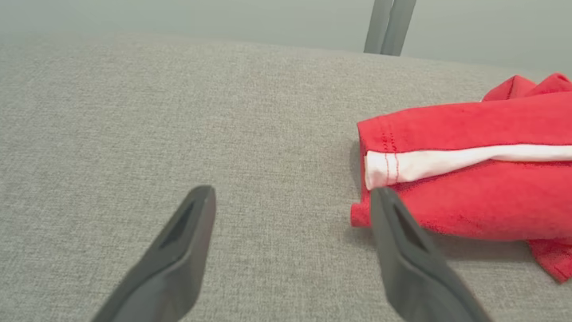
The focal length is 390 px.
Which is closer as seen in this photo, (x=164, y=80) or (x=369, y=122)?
(x=369, y=122)

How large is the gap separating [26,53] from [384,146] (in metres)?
0.335

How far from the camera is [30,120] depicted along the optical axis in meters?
0.263

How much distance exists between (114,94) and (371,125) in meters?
0.193

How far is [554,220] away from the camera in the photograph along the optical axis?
0.185 metres

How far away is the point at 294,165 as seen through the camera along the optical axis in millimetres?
244

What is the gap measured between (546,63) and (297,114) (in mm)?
688

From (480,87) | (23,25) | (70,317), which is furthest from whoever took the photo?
(23,25)

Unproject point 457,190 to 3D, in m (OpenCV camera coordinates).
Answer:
(0.085, 0.015, 0.194)

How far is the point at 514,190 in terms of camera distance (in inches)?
7.49

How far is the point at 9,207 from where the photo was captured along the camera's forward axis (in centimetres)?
20.1

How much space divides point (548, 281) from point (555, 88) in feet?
0.427

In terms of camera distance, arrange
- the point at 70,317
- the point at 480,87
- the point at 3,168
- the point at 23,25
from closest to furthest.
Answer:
the point at 70,317, the point at 3,168, the point at 480,87, the point at 23,25

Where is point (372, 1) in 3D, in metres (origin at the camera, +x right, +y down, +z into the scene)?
(0.149, -0.276, 0.688)

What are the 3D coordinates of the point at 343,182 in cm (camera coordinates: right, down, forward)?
(3.4, 1.3, 23.6)

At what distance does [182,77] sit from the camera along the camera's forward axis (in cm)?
32.6

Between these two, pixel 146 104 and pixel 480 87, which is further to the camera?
pixel 480 87

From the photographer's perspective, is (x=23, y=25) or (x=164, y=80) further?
(x=23, y=25)

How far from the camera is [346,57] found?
40.2cm

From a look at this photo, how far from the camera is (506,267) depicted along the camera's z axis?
0.197 m

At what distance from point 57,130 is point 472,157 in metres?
0.254

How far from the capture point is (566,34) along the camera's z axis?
720 millimetres

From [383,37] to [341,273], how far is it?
0.633m
